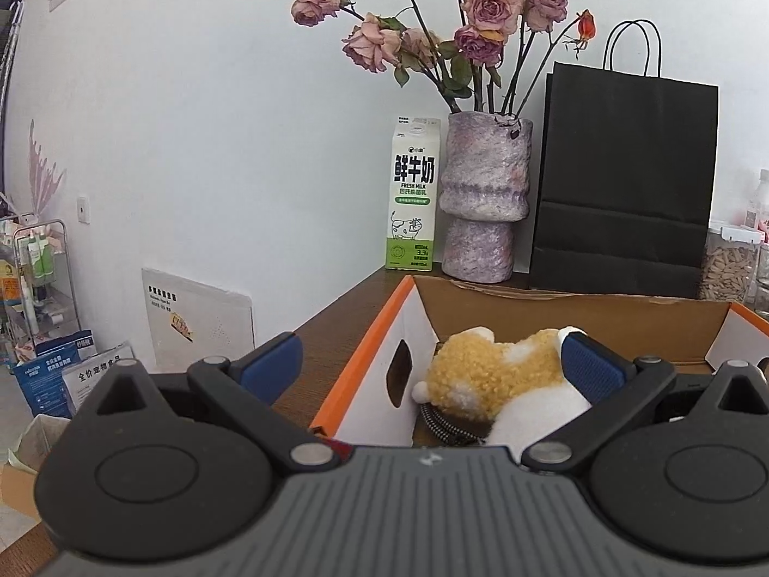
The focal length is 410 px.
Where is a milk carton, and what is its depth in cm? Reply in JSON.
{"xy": [415, 139], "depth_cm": 59.3}
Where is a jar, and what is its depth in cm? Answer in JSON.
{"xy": [730, 247], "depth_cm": 48.4}
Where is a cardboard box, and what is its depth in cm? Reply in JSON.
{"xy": [697, 336], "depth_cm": 33.5}
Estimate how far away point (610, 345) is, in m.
0.35
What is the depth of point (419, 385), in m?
0.25
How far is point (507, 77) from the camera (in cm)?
55.8
